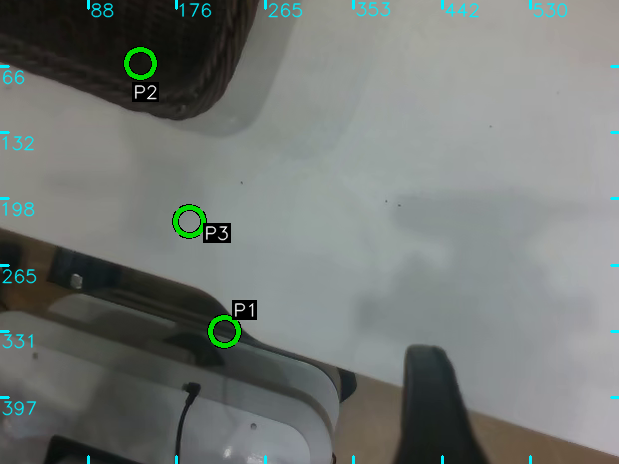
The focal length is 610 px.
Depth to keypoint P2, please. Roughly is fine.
Approximately 417 millimetres.

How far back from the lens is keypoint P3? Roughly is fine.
Approximately 463 millimetres.

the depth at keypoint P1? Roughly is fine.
Approximately 1128 millimetres.

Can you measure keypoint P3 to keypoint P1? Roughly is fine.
Approximately 696 millimetres.

